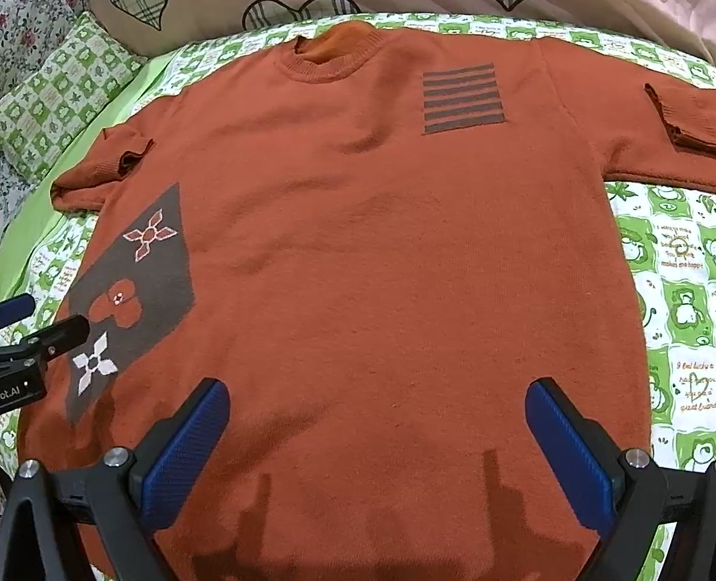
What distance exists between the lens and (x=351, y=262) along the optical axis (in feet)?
0.696

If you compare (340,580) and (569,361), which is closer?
(340,580)

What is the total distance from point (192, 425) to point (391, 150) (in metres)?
0.221

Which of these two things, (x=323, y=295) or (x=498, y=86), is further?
(x=498, y=86)

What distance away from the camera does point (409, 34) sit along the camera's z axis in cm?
29.5

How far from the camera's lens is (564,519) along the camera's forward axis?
11.1cm

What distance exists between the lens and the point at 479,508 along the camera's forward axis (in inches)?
4.88

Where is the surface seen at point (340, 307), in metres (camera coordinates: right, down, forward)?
(-0.009, 0.009, 0.197)

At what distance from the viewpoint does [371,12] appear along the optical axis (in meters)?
0.346

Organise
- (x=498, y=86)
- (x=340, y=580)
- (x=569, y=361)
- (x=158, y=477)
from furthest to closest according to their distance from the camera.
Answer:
(x=498, y=86)
(x=569, y=361)
(x=340, y=580)
(x=158, y=477)

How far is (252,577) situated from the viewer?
12.4 cm

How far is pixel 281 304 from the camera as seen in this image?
0.206m

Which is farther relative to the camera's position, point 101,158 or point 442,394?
point 101,158

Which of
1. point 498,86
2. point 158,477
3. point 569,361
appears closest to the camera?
point 158,477

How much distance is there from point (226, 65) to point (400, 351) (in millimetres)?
396

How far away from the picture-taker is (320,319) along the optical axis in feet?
0.642

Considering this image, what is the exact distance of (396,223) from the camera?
218 mm

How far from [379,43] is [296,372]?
31.3cm

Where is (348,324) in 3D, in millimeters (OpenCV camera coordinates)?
(-5, 18, 189)

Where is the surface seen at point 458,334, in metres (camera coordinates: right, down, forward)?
(0.048, 0.021, 0.169)

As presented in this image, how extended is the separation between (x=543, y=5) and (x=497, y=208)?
30.5 centimetres

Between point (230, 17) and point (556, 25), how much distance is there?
433 mm

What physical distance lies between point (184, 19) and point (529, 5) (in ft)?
1.620
